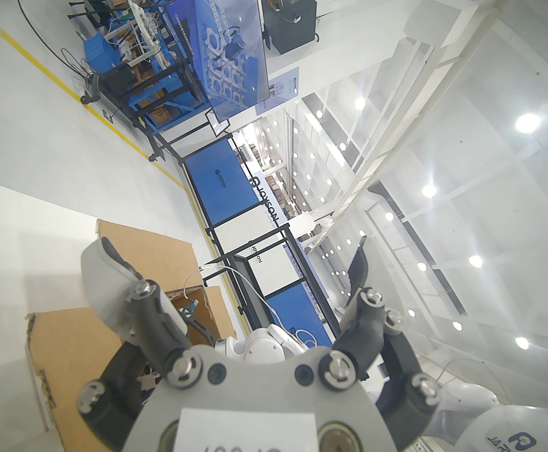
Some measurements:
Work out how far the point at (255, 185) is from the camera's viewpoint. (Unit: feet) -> Approximately 11.6ft.
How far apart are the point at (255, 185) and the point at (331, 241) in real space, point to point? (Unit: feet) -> Approximately 11.9ft.
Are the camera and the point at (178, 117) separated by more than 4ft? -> Yes.
